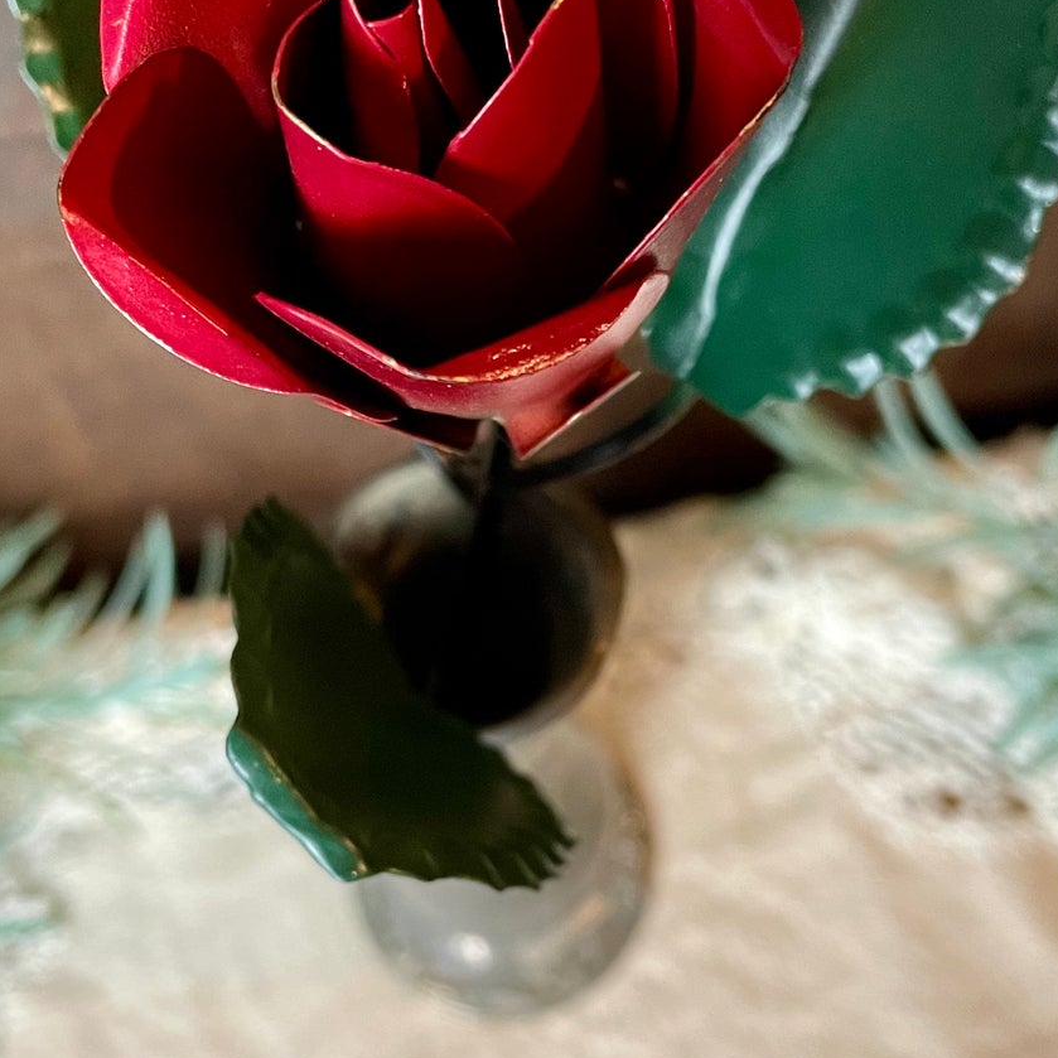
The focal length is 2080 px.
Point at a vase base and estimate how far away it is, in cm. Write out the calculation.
Position in the image: (527, 922)
Opposite edges: (428, 990), (636, 798)
Size in the image = sqrt((636 - 428)^2 + (990 - 798)^2) = 283 px
True size ≈ 5.5 cm
Distance from the camera = focal length * true size / size in the image = 2080 * 5.5 / 283 = 40.4 cm
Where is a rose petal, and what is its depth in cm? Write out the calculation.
Position in the image: (505, 363)
Opposite edges: (276, 314), (641, 324)
Size in the image = sqrt((641 - 276)^2 + (324 - 314)^2) = 365 px
True size ≈ 3.6 cm
Distance from the camera = focal length * true size / size in the image = 2080 * 3.6 / 365 = 20.5 cm
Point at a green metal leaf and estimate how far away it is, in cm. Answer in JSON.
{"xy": [898, 33], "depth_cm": 24.8}
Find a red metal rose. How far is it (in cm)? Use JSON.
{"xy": [410, 98], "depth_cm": 20.9}
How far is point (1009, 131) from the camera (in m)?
0.244
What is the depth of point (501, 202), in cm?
21.4
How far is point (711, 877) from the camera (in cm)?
41.8
